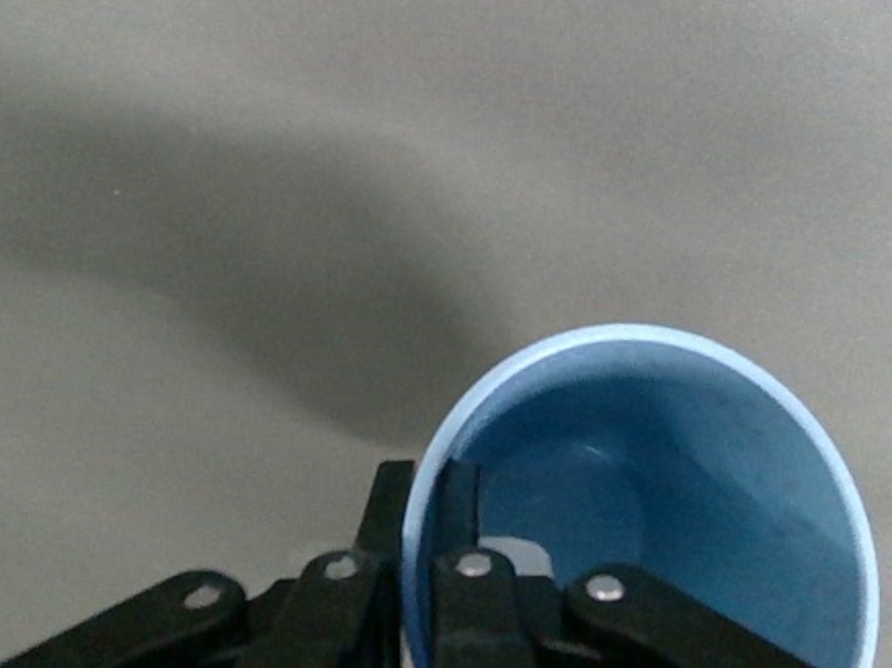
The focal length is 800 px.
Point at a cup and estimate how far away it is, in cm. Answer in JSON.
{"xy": [644, 447], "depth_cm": 19.4}
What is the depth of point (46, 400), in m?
0.27
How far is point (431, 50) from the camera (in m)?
0.21
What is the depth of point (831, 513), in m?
0.14
